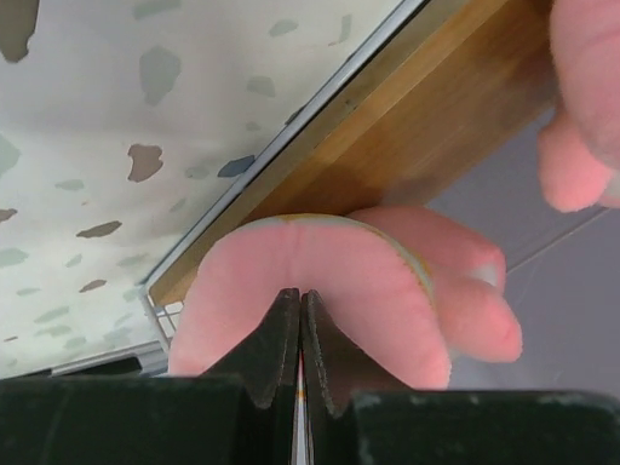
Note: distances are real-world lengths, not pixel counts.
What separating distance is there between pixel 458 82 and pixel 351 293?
0.320 ft

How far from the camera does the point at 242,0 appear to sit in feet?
0.369

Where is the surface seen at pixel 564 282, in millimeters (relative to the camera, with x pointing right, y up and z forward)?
(172, -34, 321)

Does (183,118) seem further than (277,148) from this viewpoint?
No

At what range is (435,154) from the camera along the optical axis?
0.820ft

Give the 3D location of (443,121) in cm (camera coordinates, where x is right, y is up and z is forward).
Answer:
(6.0, 5.0, 21.4)

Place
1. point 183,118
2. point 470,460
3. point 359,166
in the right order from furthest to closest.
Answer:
point 359,166 > point 183,118 > point 470,460

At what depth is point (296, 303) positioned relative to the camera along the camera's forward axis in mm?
123

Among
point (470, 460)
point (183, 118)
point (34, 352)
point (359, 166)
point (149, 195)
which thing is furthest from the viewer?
point (34, 352)

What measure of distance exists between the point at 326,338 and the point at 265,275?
5.7 cm

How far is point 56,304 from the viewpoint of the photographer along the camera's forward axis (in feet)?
0.644

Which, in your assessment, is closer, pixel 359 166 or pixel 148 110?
pixel 148 110

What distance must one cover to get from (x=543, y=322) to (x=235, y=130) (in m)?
0.269

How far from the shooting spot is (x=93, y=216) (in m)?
0.156

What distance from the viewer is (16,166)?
0.119 m

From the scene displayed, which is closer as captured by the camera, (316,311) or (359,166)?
(316,311)

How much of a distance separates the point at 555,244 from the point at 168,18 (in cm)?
29.7

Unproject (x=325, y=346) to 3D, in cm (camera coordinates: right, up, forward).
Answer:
(0.3, -2.2, 9.2)

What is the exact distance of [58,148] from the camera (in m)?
0.122

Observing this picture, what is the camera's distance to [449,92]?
0.622ft

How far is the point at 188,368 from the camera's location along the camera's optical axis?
0.471 ft

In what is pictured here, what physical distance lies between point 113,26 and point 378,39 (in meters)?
0.084

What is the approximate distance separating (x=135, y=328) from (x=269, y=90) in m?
0.186
